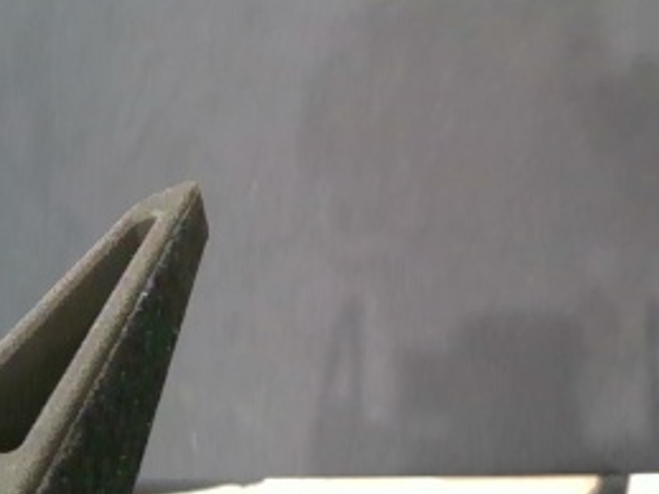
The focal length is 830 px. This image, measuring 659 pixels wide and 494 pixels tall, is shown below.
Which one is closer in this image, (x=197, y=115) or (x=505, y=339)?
(x=505, y=339)

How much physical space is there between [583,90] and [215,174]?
0.439 ft

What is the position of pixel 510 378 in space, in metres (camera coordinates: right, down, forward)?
(0.063, 0.045, 0.278)

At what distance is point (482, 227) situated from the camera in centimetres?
28.3

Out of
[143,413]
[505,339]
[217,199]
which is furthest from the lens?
[217,199]

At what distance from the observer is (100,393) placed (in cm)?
9.0

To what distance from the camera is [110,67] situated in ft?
1.025

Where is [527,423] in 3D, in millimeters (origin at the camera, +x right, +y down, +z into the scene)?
(68, 61, 276)

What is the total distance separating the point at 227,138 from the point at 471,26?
9.6 centimetres

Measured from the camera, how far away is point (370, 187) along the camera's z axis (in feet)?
0.957

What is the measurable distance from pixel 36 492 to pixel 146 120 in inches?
9.61

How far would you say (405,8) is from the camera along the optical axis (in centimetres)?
29.2

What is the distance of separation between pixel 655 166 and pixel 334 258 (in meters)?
0.116

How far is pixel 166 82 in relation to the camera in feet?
1.010

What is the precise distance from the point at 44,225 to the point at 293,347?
101 millimetres

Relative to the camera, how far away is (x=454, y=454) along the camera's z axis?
0.281m

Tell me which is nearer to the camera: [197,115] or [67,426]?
[67,426]

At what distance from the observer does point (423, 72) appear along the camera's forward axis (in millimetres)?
289

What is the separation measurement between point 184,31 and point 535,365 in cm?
17.3

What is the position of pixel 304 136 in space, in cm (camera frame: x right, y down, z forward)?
(-0.8, -3.9, 29.7)

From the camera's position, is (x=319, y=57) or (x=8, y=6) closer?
(x=319, y=57)

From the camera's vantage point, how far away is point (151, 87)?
309 millimetres

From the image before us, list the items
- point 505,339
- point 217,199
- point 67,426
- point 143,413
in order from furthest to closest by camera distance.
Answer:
point 217,199, point 505,339, point 143,413, point 67,426
